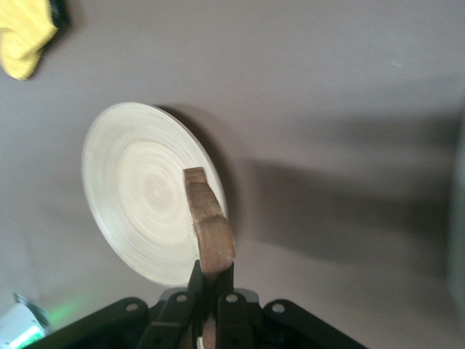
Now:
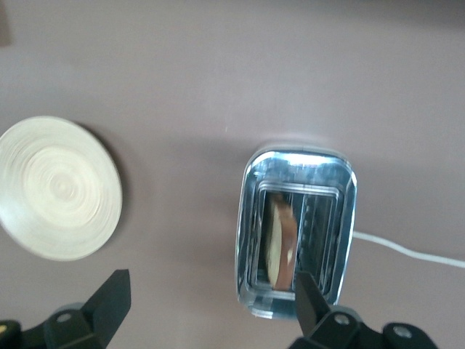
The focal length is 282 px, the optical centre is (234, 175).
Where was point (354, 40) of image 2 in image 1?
out of view
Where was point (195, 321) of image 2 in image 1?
out of view
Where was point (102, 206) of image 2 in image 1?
hidden
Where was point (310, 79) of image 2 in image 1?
out of view
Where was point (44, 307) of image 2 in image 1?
hidden
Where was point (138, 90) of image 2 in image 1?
[231, 35]
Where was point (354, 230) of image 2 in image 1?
out of view
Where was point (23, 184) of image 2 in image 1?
[118, 192]
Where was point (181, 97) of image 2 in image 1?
[301, 25]
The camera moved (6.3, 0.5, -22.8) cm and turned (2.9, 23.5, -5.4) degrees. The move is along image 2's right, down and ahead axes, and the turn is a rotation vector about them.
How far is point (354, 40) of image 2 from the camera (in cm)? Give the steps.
Match in image 1: out of view, so can't triangulate
Estimated depth ≈ 49.9 cm
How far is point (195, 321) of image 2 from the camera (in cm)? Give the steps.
Match in image 1: out of view, so can't triangulate
Estimated depth ≈ 63.7 cm
